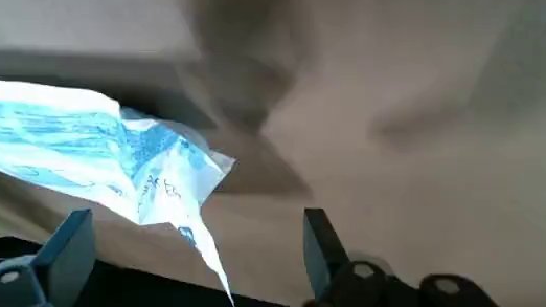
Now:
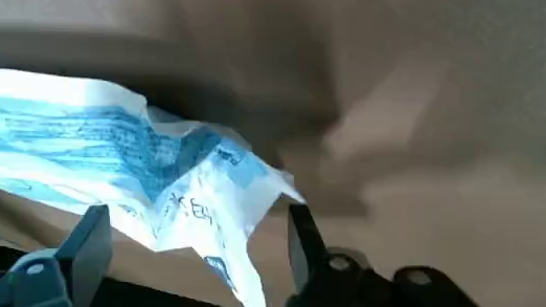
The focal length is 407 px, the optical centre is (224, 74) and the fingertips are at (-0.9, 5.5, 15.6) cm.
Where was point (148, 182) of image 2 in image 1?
[125, 165]
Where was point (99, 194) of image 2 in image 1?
[91, 176]
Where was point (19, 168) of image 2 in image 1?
[29, 157]
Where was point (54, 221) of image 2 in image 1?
[57, 207]
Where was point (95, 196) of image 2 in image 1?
[88, 178]
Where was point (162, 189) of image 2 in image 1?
[136, 171]
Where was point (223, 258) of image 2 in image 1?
[190, 227]
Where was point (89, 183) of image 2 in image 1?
[83, 168]
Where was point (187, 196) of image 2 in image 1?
[161, 177]
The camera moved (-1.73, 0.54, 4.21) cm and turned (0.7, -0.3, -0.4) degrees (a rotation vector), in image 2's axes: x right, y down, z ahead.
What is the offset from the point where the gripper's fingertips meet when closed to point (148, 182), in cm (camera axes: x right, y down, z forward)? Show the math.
Match in image 1: (125, 165)
Lens distortion: small
Corrected for the turn = (125, 165) rotated by (-0.7, 0.3, 0.4) degrees = (126, 169)
Shift in x = 126 - 148 = -22 px
Pixels from centre = 126 - 224 = -98 px
Depth = (focal length * move right - pixels from centre * move ahead) / shift = (407 * (-1.73) - (-98) * 4.21) / (-22) = (-704.11 - (-412.58)) / (-22) = -291.53 / (-22) = 13.3 cm
Right of the camera = (x - centre x) * depth / focal length = (148 - 224) * 13.3 / 407 = -2.5 cm
Down from the camera = (y - centre y) * depth / focal length = (182 - 74) * 13.3 / 407 = 3.5 cm
From the fingertips = (right, down, depth) - fingertips = (-2.5, 3.5, 13.3) - (-0.9, 5.5, 15.6) = (-1.6, -2.0, -2.3) cm
Would the fingertips close on that exact spot? no
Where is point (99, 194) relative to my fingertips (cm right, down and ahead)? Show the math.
Match in image 1: (91, 176)
Lens distortion: small
Corrected for the turn = (91, 176) rotated by (-0.7, 0.3, 0.4) degrees = (92, 180)
Shift in y = 180 - 194 = -14 px
Pixels from centre = 180 - 74 = 106 px
Depth = (focal length * move down - pixels from centre * move ahead) / shift = (407 * 0.54 - 106 * 4.21) / (-14) = (219.78 - 446.26) / (-14) = -226.48 / (-14) = 16.2 cm
Right of the camera = (x - centre x) * depth / focal length = (99 - 224) * 16.2 / 407 = -5.0 cm
Down from the camera = (y - centre y) * depth / focal length = (194 - 74) * 16.2 / 407 = 4.8 cm
From the fingertips = (right, down, depth) - fingertips = (-5.0, 4.8, 16.2) - (-0.9, 5.5, 15.6) = (-4.1, -0.7, 0.6) cm
Would the fingertips close on that exact spot? maybe
